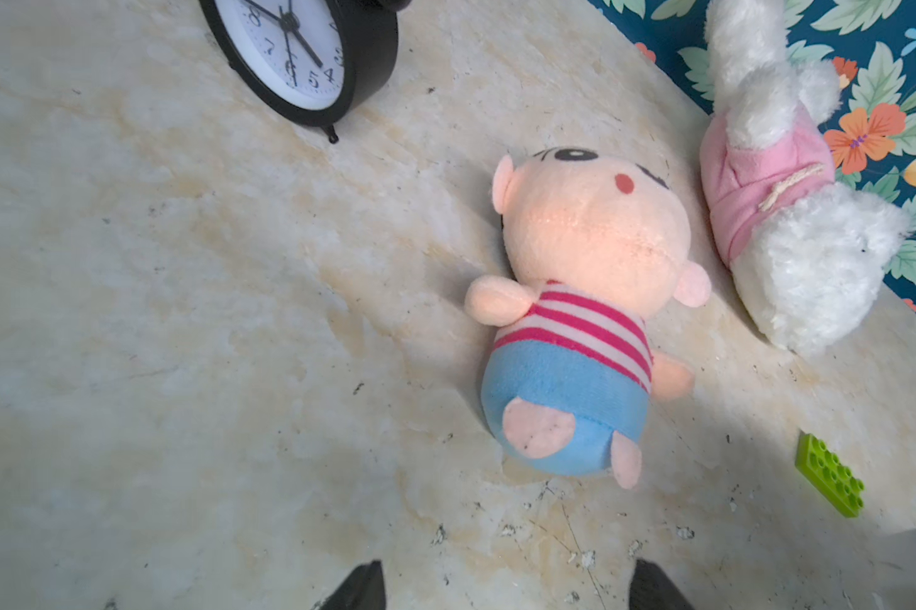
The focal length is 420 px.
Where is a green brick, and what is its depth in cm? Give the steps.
Position in the image: (816, 462)
Opposite edges: (798, 444), (862, 508)
Size in pixels = sqrt((862 - 798)^2 + (508 - 444)^2) = 91 px
Physical size: about 7.3 cm
Distance = focal length * physical size / size in pixels = 420 * 7.3 / 91 = 33.7 cm
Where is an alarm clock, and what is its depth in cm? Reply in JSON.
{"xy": [305, 30], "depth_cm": 20.4}
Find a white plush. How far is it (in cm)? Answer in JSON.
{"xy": [808, 273], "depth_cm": 29.8}
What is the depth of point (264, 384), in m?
0.190
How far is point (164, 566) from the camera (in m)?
0.154
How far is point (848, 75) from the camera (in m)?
0.435
